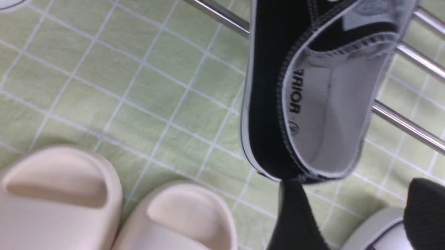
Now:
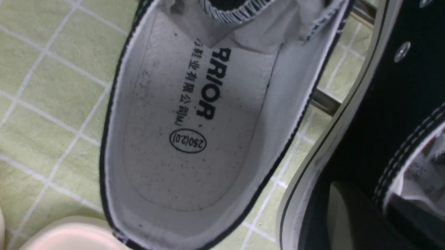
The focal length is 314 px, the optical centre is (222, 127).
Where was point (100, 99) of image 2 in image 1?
[182, 97]
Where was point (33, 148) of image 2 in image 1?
[138, 134]
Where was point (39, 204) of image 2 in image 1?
[144, 175]
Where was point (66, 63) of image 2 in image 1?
[158, 71]
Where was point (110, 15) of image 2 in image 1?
[187, 34]
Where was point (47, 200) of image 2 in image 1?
[150, 172]
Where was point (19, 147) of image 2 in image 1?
[128, 134]
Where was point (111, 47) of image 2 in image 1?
[189, 58]
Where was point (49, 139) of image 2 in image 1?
[149, 127]
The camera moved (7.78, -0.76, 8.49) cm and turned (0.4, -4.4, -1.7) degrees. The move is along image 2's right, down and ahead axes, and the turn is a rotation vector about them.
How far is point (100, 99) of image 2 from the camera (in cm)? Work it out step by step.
Match in image 1: (182, 97)
Lens distortion: small
With the camera's turn undone = (182, 97) rotated by (-0.4, 4.4, 1.7) degrees = (207, 99)
Parallax in x = 207 - 100 = 107 px
Pixels from centre = 207 - 222 = -15 px
Depth = (focal length * move right - pixels from centre * move ahead) / parallax = (314 * 7.78 - (-15) * 8.49) / 107 = (2442.92 - (-127.35)) / 107 = 2570.27 / 107 = 24.0 cm
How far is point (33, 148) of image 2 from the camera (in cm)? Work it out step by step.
Match in image 1: (138, 134)
Lens distortion: small
With the camera's turn undone = (138, 134) rotated by (-0.4, 4.4, 1.7) degrees = (163, 134)
Parallax in x = 163 - 33 = 130 px
Pixels from centre = 163 - 222 = -59 px
Depth = (focal length * move right - pixels from centre * move ahead) / parallax = (314 * 7.78 - (-59) * 8.49) / 130 = (2442.92 - (-500.91)) / 130 = 2943.83 / 130 = 22.6 cm
